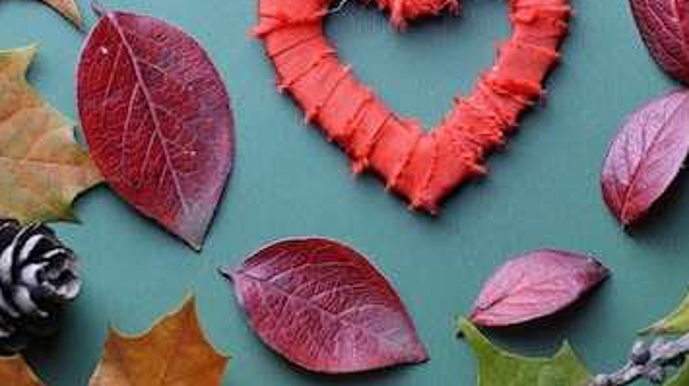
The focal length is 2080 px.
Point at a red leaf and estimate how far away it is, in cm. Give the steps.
Position in the image: (156, 119)
Endpoints: (117, 12), (200, 245)
Size in the image = sqrt((200 - 117)^2 + (245 - 12)^2) = 247 px
Actual size ≈ 4.1 cm
Depth = focal length * actual size / size in the image = 2080 * 4.1 / 247 = 34.5 cm
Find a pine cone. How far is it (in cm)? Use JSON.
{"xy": [12, 282], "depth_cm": 33.1}
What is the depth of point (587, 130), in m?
0.348
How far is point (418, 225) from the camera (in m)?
0.348
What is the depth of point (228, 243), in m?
0.348
